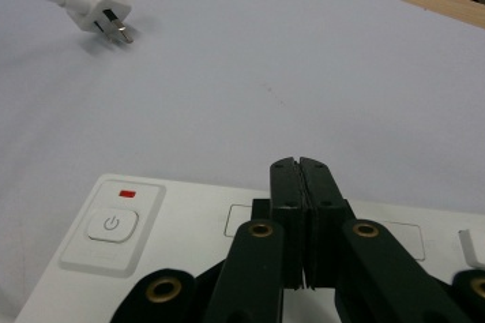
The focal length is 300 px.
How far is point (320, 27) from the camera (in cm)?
24.7
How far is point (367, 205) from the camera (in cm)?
11.8
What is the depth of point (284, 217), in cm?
7.2
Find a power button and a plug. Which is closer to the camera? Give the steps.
Power button: at (113, 221), depth ≈ 11.4 cm
Plug: at (97, 15), depth ≈ 21.3 cm
Comparison: 11.4 < 21.3
Closer: power button
